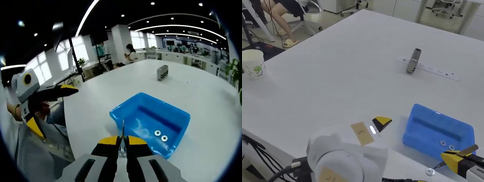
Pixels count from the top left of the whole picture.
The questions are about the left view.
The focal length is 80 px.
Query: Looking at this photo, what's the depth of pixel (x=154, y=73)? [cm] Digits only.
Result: 52.3
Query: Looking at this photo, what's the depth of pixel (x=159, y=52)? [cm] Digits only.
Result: 223.5
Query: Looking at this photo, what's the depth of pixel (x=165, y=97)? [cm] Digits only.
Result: 28.1
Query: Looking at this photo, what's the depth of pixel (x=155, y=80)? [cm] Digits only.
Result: 41.7
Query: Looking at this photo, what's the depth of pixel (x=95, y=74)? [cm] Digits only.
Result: 276.6
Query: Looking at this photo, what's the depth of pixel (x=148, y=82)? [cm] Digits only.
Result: 40.9
